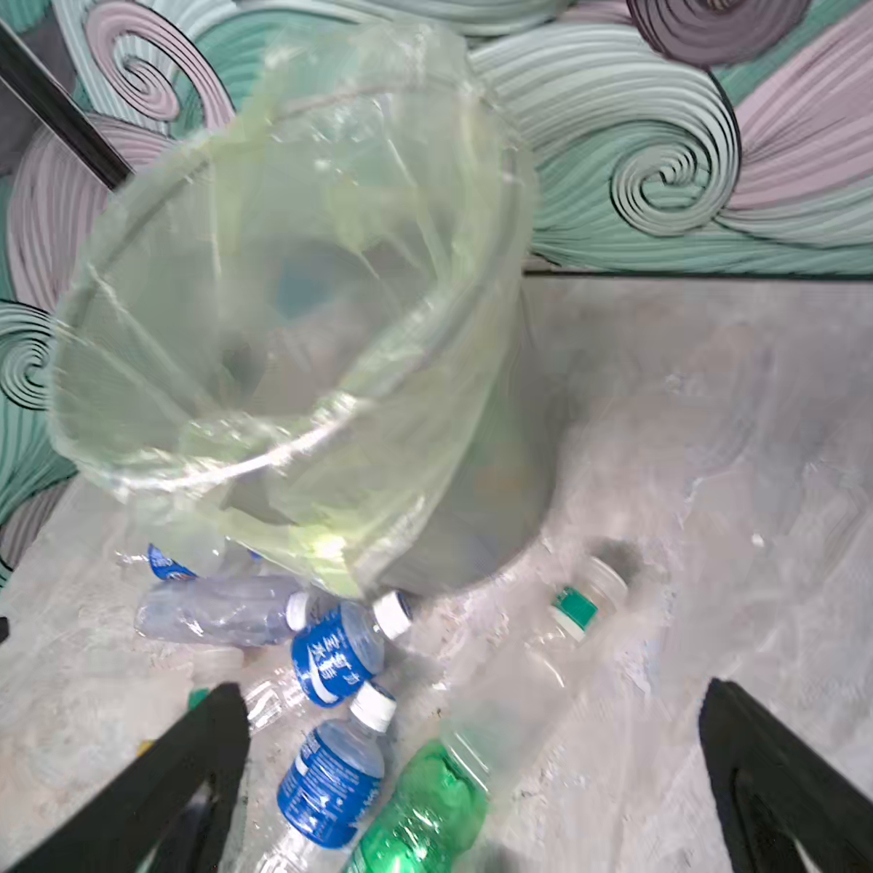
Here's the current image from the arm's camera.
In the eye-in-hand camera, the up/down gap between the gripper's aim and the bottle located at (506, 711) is 26.1 cm down.
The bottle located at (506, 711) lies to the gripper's right.
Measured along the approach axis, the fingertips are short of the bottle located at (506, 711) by 18.2 cm.
